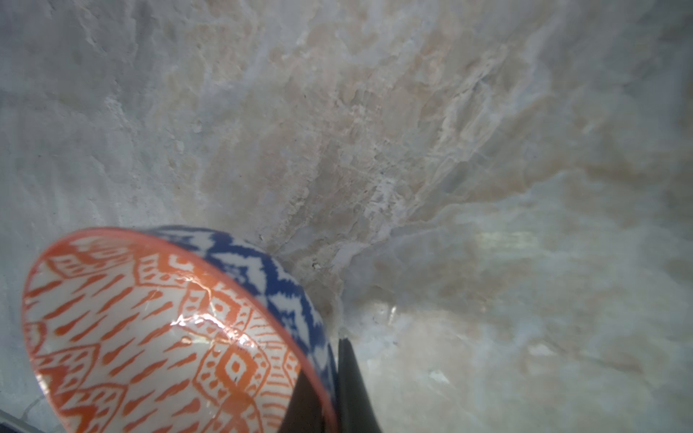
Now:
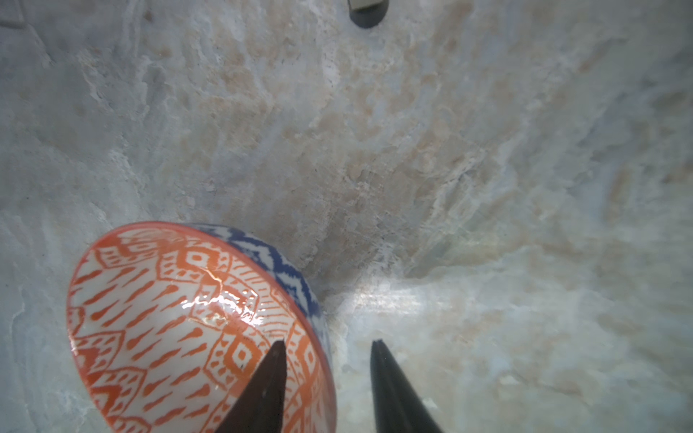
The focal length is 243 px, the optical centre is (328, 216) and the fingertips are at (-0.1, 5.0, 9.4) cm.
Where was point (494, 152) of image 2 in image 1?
[520, 47]
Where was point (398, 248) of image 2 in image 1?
[400, 184]
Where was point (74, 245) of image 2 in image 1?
[79, 201]
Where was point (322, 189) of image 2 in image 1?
[312, 118]
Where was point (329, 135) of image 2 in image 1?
[319, 52]
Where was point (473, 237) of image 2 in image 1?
[492, 164]
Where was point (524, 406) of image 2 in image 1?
[561, 384]
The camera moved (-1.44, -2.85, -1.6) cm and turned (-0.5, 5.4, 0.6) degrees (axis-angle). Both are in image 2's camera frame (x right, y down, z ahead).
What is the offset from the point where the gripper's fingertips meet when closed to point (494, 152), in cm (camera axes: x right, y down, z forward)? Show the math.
Same point in image 1: (520, 47)
Lens distortion: small
With the camera's turn undone = (520, 47) rotated by (0.5, -5.4, -0.6) degrees = (485, 53)
Shift in y = 53 - 152 = -99 px
Pixels from centre = 53 - 216 = -163 px
Depth = (focal length * move down - pixels from centre * move ahead) / shift = (243 * (-2.85) - (-163) * (-1.6)) / (-99) = (-692.55 - 260.8) / (-99) = -953.35 / (-99) = 9.6 cm
Right of the camera = (x - centre x) * depth / focal length = (494 - 328) * 9.6 / 243 = 6.6 cm
Down from the camera = (y - centre y) * depth / focal length = (152 - 216) * 9.6 / 243 = -2.5 cm
Offset = (right, down, depth) - fingertips = (6.6, -2.5, 9.6) - (-0.1, 5.0, 9.4) = (6.7, -7.5, 0.2) cm
If I closed now, would that point be between the fingertips? no
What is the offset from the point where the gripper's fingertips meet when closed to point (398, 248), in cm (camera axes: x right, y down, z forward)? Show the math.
Same point in image 1: (400, 184)
Lens distortion: small
With the camera's turn undone = (400, 184) rotated by (0.5, -5.4, -0.6) degrees = (375, 182)
Shift in y = 182 - 248 = -66 px
Pixels from centre = 182 - 216 = -34 px
Depth = (focal length * move down - pixels from centre * move ahead) / shift = (243 * (-2.85) - (-34) * (-1.6)) / (-66) = (-692.55 - 54.4) / (-66) = -746.95 / (-66) = 11.3 cm
Right of the camera = (x - centre x) * depth / focal length = (398 - 328) * 11.3 / 243 = 3.3 cm
Down from the camera = (y - centre y) * depth / focal length = (248 - 216) * 11.3 / 243 = 1.5 cm
Offset = (right, down, depth) - fingertips = (3.3, 1.5, 11.3) - (-0.1, 5.0, 9.4) = (3.4, -3.5, 1.9) cm
If I closed now, would that point be between the fingertips? no
